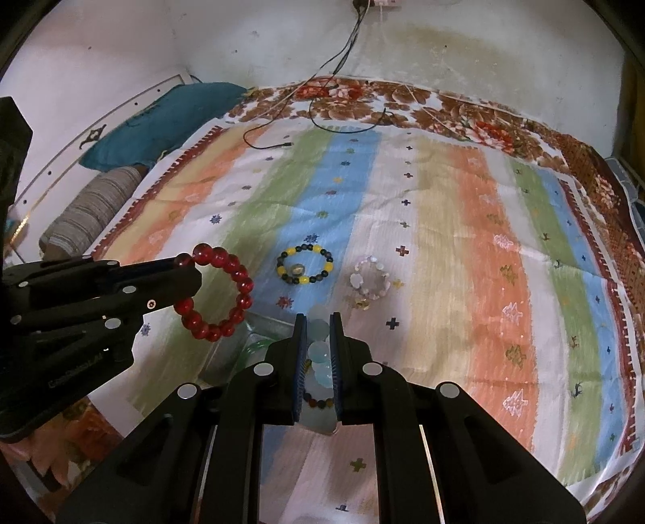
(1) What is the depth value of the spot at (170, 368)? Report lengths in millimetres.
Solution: Roughly 258 mm from the viewpoint.
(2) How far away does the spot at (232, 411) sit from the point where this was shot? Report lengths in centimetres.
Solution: 5.7 cm.
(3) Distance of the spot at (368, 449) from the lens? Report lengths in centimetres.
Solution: Somewhere near 19.6 cm.
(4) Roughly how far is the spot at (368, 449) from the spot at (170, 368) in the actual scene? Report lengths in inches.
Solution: Best guess: 10.1 in.
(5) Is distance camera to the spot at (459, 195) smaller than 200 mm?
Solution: nope
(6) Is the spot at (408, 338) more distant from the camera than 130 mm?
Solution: yep
